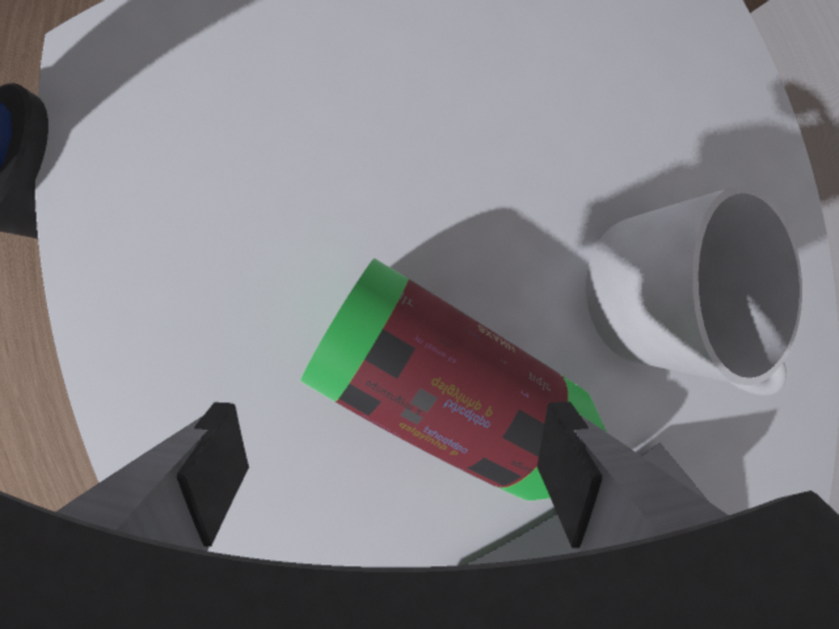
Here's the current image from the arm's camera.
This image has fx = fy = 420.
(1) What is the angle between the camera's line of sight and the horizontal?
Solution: 83°
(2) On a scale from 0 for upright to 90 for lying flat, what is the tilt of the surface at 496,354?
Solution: 45°
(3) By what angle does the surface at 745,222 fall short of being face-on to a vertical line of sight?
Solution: 90°
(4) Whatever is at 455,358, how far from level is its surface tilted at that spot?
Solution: 23°
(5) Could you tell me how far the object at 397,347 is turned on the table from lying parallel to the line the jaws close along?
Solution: 32°
